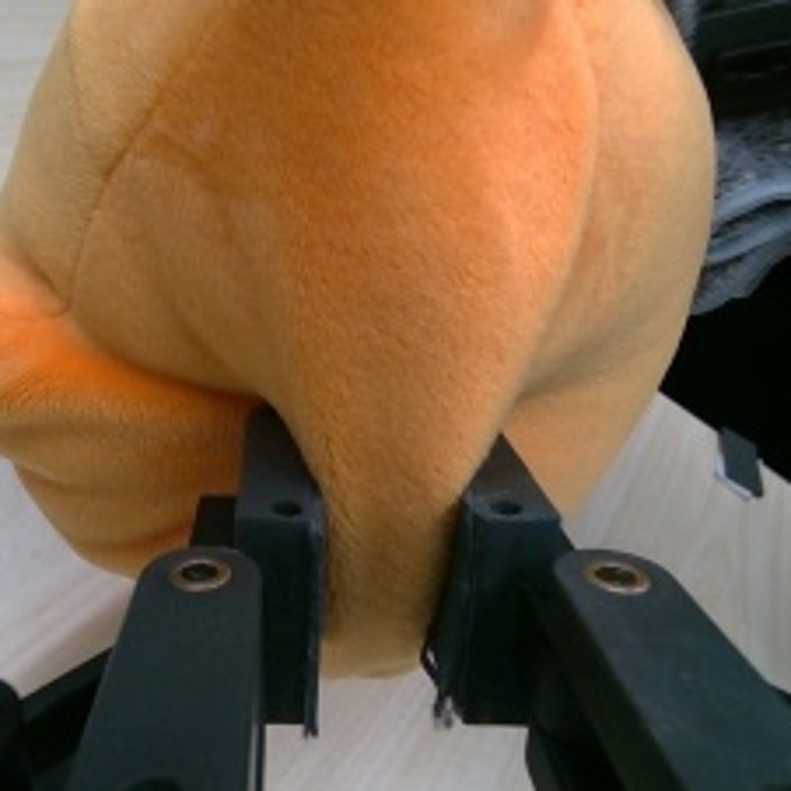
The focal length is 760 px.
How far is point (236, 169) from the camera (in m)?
0.083
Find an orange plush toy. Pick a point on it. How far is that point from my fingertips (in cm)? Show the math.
Where the fingertips would meet: pixel (362, 470), depth ~ 11.4 cm
Orange plush toy: pixel (344, 278), depth ~ 8.0 cm
Ahead = object depth - fingertip depth = 8.0 - 11.4 = -3.4 cm
Right of the fingertips ~ -0.5 cm
Down from the fingertips ~ -2.2 cm
Distance = sqrt(ahead**2 + right**2 + down**2) = sqrt((-3.4)**2 + (-0.5)**2 + (-2.2)**2) = 4.1 cm
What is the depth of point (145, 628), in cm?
6.4
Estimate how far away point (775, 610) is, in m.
0.315
